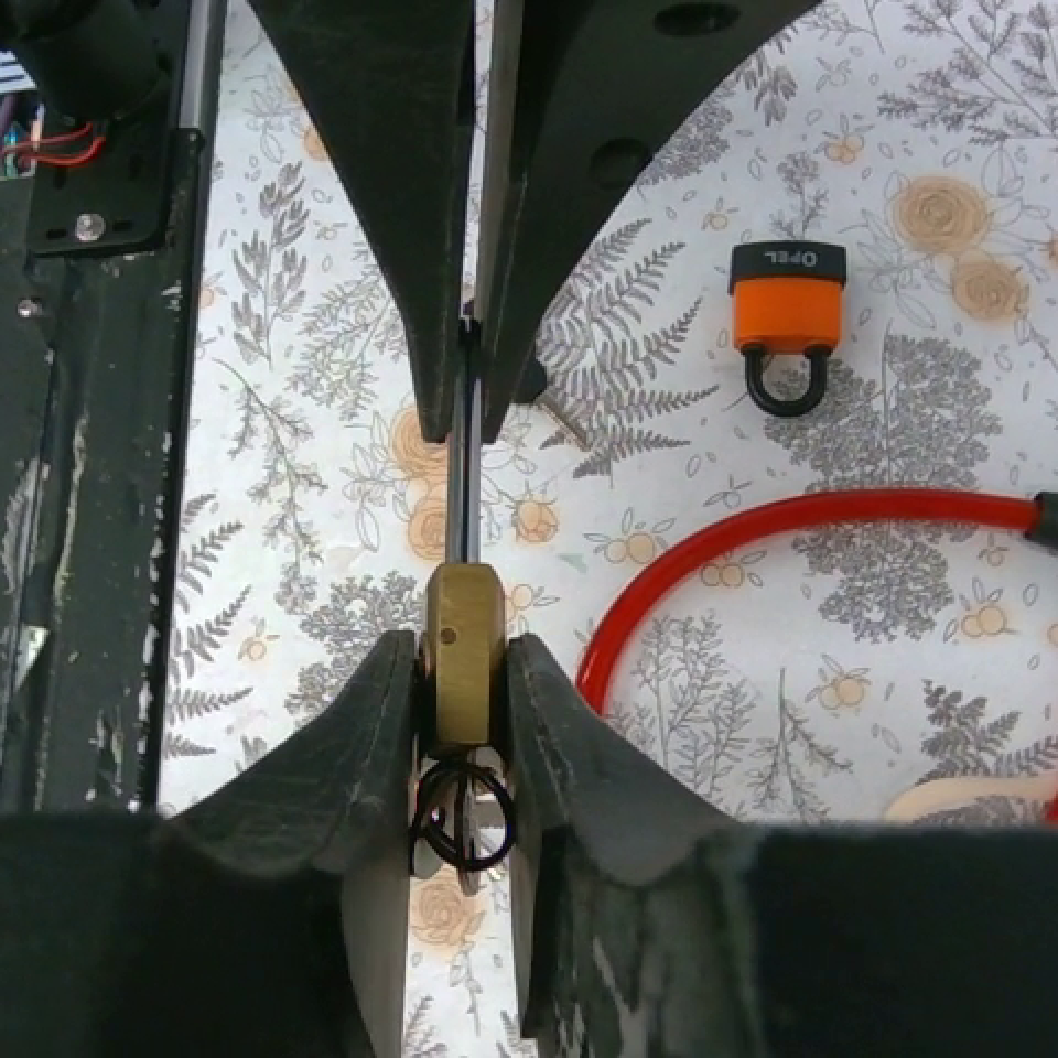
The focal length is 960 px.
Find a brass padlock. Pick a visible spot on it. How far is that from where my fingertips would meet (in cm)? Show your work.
Where the fingertips would meet: at (462, 657), depth ≈ 14.9 cm
Brass padlock: at (468, 653), depth ≈ 12.9 cm
Ahead = object depth − fingertip depth = 12.9 − 14.9 = -2.0 cm
Right of the fingertips ≈ 0.1 cm
Down from the fingertips ≈ -0.3 cm
Total distance = √(ahead² + right² + down²) = √((-2.0)² + 0.1² + (-0.3)²) = 2.0 cm
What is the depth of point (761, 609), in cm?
36.8
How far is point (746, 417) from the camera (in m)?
0.393
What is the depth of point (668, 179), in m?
0.434
